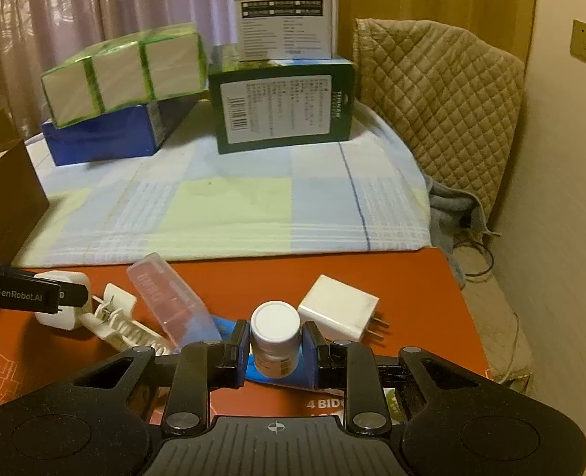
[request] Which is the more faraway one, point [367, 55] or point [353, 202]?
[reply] Point [367, 55]
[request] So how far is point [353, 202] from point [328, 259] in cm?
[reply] 9.3 centimeters
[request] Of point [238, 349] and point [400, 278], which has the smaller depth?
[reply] Point [238, 349]
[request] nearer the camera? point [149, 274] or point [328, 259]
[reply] Point [149, 274]
